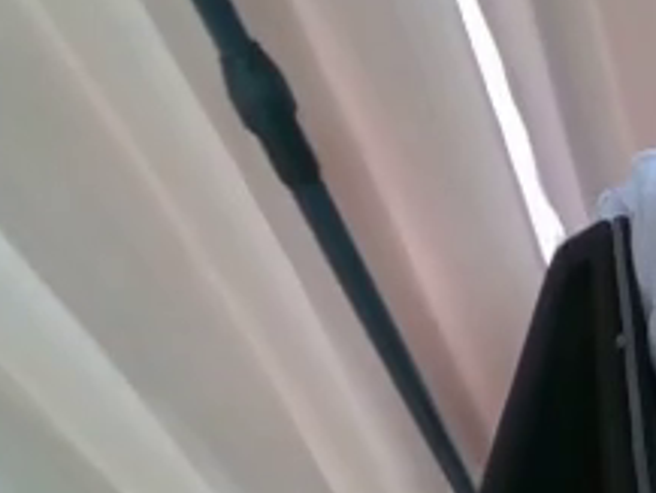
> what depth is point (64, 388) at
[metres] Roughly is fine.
approximately 0.96m
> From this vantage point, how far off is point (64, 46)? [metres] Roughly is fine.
approximately 0.80m
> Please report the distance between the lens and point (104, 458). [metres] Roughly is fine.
approximately 1.06m
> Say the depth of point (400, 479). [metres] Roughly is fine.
approximately 1.11m
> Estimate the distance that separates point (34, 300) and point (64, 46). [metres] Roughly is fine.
approximately 0.20m
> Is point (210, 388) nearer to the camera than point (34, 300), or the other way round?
point (34, 300)
